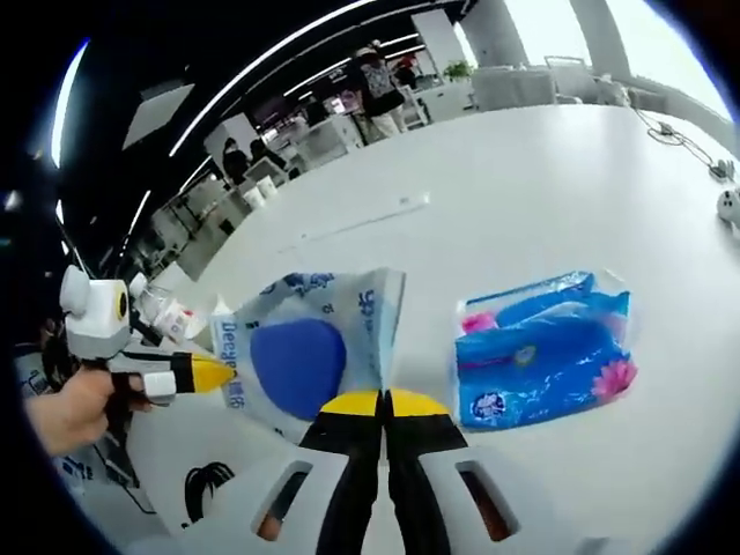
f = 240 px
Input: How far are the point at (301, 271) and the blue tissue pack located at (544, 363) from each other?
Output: 32.9 cm
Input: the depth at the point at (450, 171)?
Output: 39.2 cm
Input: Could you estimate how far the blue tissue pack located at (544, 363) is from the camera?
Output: 13.0 cm
